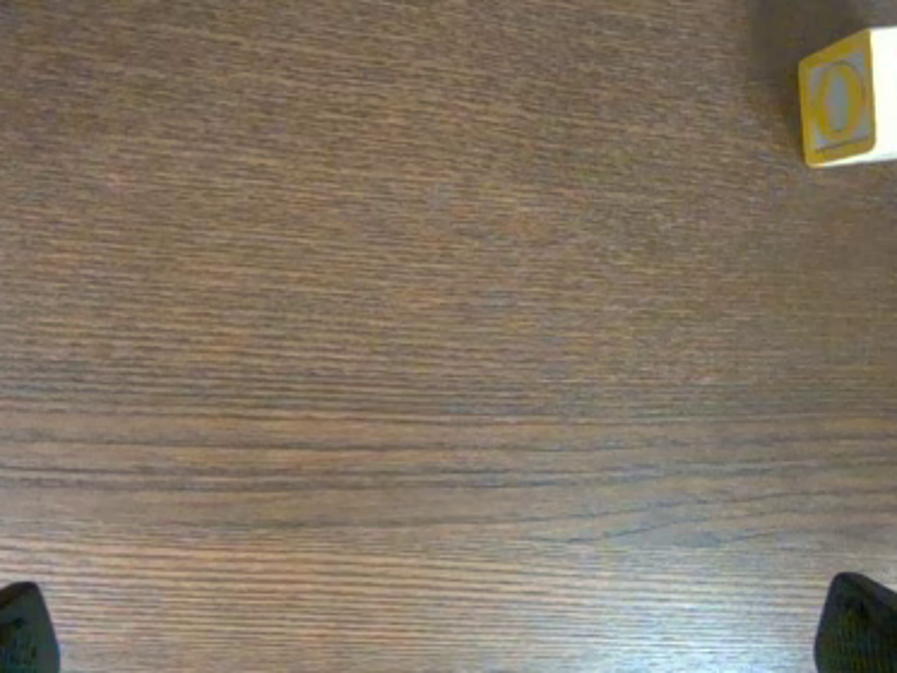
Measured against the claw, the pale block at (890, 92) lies right.
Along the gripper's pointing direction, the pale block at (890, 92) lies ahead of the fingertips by 128 millimetres.
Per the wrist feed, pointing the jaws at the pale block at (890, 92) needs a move up.
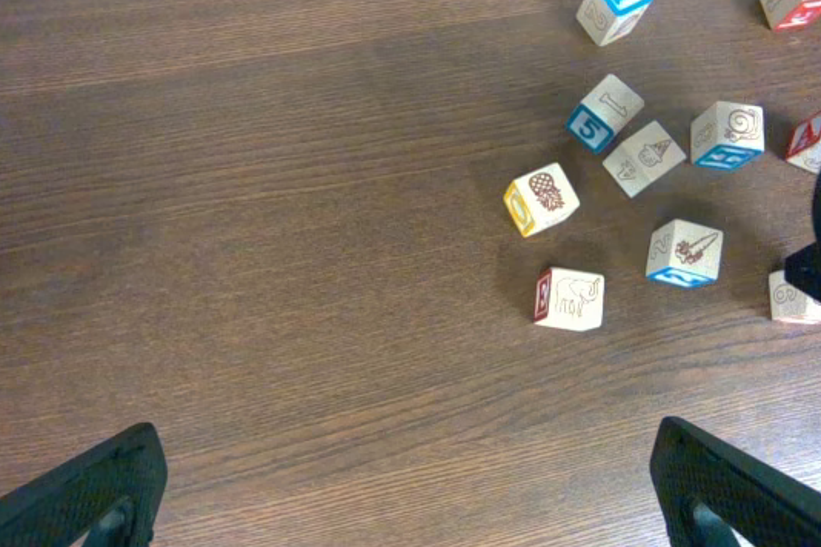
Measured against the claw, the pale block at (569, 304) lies right.
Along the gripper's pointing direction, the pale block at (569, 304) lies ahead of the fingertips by 171 millimetres.
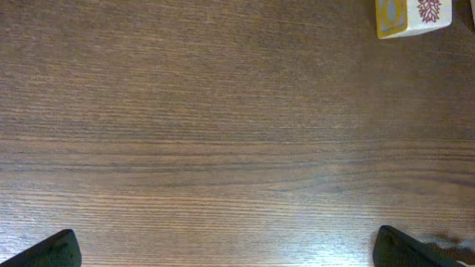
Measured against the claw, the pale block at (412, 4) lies right.
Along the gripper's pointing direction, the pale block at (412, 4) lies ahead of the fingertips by 125 millimetres.
